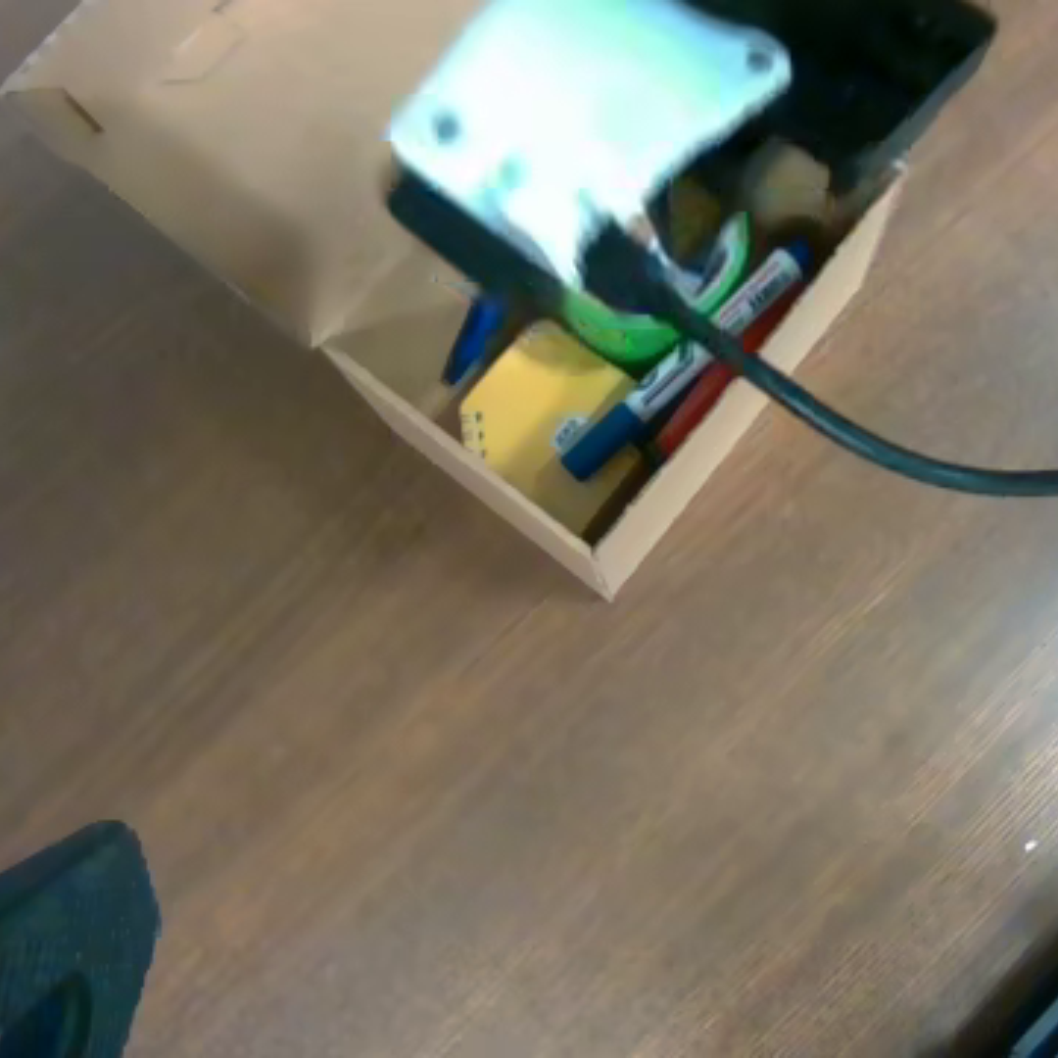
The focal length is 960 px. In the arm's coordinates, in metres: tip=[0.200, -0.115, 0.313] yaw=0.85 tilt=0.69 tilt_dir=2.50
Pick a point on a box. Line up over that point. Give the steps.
Box: pixel (218, 101)
Spot straight below the gripper: (676, 782)
Error right in the picture: about -0.179 m
Error up in the picture: about 0.262 m
Picture right, in the arm's axes = (cos(yaw), sin(yaw)) = (cos(0.85), sin(0.85)) = (0.660, 0.751)
Picture up, in the arm's axes = (-sin(yaw), cos(yaw)) = (-0.751, 0.660)
Move = error right * picture right + error up * picture up = -0.179 * (0.660, 0.751) + 0.262 * (-0.751, 0.660) = (-0.315, 0.038) m
New position = tip + move = (0.200, -0.115) + (-0.315, 0.038) = (-0.115, -0.077) m
Distance to move = sqrt((-0.315)^2 + 0.038^2) = 0.317 m
Lined up to begin with (within 0.02 m)? 0.317 >= 0.02, so no
